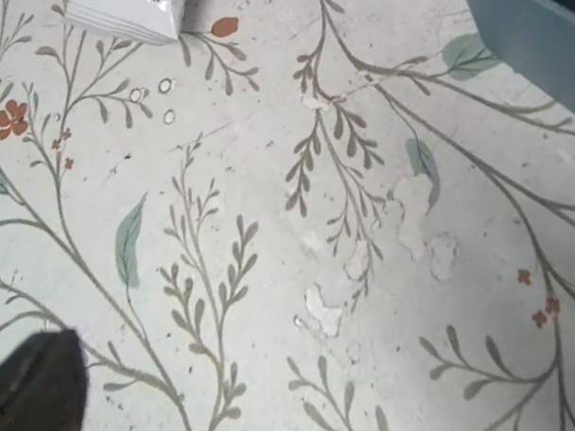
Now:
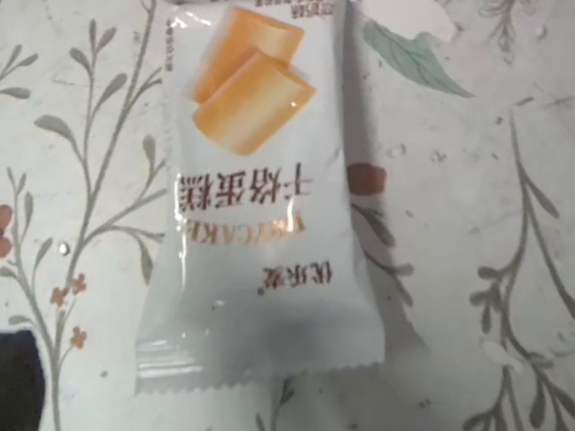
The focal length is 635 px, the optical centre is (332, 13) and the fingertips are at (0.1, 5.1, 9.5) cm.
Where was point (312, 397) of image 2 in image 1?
[204, 158]
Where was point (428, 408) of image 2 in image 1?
[272, 146]
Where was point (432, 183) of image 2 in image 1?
[266, 16]
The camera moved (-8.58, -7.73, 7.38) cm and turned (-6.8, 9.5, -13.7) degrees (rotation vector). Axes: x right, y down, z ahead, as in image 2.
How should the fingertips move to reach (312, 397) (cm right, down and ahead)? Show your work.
In image 1: (204, 158)
Lens distortion: small
Corrected for the turn = (204, 158) rotated by (6.8, -9.5, 13.7) degrees = (70, 38)
Shift in y = 38 − 397 = -359 px
Pixels from centre = 38 − 13 = 25 px
Depth = (focal length × move down − pixels from centre × move ahead) ÷ shift = (635 × (-7.73) − 25 × 7.38) ÷ (-359) = (-4908.55 − 184.5) ÷ (-359) = -5093.05 ÷ (-359) = 14.2 cm
Right of the camera ≈ -0.5 cm
Down from the camera ≈ 8.0 cm
From the fingertips = (right, down, depth) − fingertips = (-0.5, 8.0, 14.2) − (0.1, 5.1, 9.5) = (-0.6, 2.9, 4.7) cm
Is that point where the fingertips would close? no
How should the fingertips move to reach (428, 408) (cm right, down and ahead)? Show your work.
In image 1: (272, 146)
Lens distortion: small
Corrected for the turn = (272, 146) rotated by (6.8, -9.5, 13.7) degrees = (144, 42)
Shift in y = 42 − 408 = -366 px
Pixels from centre = 42 − 13 = 29 px
Depth = (focal length × move down − pixels from centre × move ahead) ÷ shift = (635 × (-7.73) − 29 × 7.38) ÷ (-366) = (-4908.55 − 214.02) ÷ (-366) = -5122.57 ÷ (-366) = 14.0 cm
Right of the camera ≈ 2.1 cm
Down from the camera ≈ 8.2 cm
From the fingertips = (right, down, depth) − fingertips = (2.1, 8.2, 14.0) − (0.1, 5.1, 9.5) = (2.0, 3.1, 4.5) cm
Is that point where the fingertips would close? no
